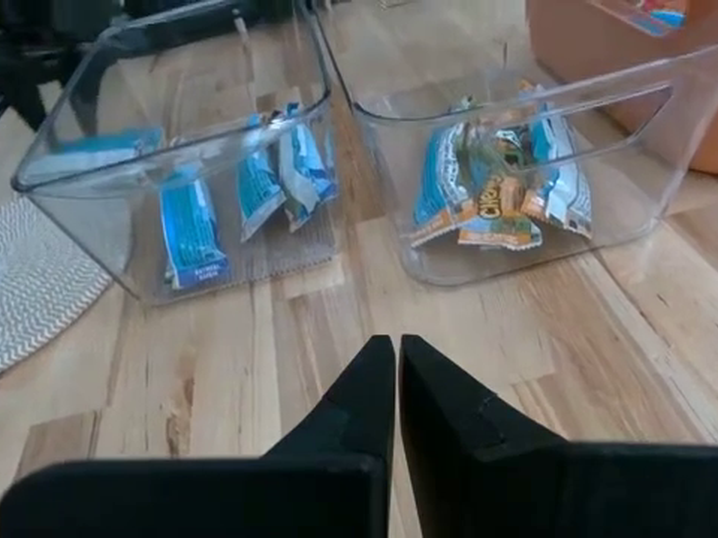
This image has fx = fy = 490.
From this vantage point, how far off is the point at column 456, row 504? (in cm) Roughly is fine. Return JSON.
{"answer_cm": 6}
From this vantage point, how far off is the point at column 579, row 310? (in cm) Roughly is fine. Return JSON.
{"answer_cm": 24}
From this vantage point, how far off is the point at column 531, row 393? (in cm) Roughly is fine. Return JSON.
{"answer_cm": 21}
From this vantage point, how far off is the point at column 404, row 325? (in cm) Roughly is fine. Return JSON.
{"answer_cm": 25}
